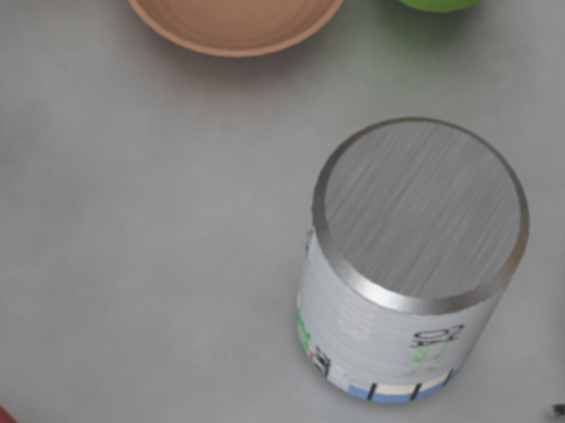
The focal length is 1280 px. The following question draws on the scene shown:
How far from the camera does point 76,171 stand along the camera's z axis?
55.4 cm

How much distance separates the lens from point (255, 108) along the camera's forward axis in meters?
0.571

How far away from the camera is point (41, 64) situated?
1.888 ft

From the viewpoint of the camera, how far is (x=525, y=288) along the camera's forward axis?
54.1 cm

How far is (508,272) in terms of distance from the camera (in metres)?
0.426

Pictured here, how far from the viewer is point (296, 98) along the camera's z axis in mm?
574

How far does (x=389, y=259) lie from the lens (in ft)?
1.390

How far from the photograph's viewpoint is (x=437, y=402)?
1.700 ft
